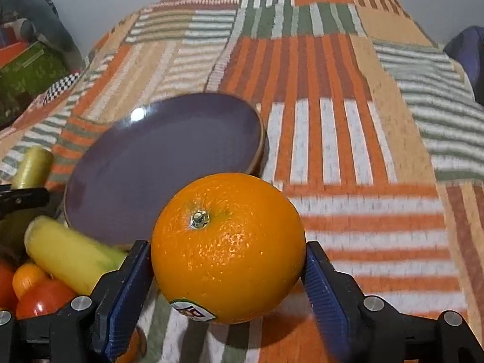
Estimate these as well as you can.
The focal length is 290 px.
Question: How wide does the orange at pixel (229, 238) measure?
Answer: 5.8 centimetres

Question: Give an estimate of the distance between the red tomato-like fruit at pixel (43, 299) and the orange at pixel (229, 238).
Answer: 12.8 centimetres

